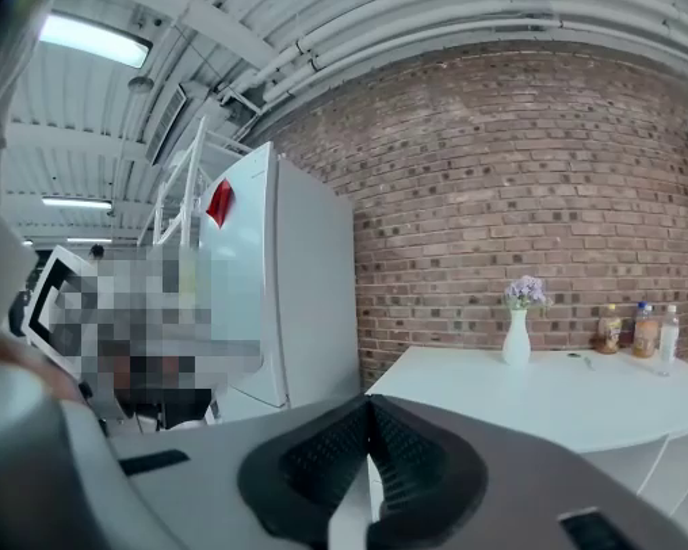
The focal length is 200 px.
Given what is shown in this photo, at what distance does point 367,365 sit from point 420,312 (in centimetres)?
43.8

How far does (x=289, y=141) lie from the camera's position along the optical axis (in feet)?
5.03

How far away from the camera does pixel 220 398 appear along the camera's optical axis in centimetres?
79.9

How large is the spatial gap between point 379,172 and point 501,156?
62.7 cm

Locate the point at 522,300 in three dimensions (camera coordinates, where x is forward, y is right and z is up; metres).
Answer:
(0.527, 0.598, -0.072)

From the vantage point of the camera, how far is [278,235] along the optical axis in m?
0.64

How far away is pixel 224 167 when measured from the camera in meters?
1.24

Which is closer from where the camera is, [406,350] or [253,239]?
[253,239]

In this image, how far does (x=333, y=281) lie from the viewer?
2.946ft

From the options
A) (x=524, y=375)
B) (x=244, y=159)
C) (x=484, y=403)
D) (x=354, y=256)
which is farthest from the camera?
(x=354, y=256)

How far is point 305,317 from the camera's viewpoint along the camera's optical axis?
72.3 centimetres

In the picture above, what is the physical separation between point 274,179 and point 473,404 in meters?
0.88

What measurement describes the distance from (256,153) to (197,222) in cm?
51.8

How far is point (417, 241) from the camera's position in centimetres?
94.1

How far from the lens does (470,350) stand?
2.497ft

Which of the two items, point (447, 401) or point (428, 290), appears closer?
point (447, 401)

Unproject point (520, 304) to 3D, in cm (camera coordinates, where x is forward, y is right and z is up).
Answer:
(53.2, 59.8, -8.7)

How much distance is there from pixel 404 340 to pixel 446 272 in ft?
1.31

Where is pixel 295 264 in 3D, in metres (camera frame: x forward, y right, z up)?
(0.702, -0.165, 0.036)

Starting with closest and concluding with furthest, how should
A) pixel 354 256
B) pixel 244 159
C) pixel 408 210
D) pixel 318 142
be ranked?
1. pixel 244 159
2. pixel 408 210
3. pixel 354 256
4. pixel 318 142

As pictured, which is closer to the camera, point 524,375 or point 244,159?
point 524,375

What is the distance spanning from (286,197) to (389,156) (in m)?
0.69

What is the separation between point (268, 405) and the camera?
584mm
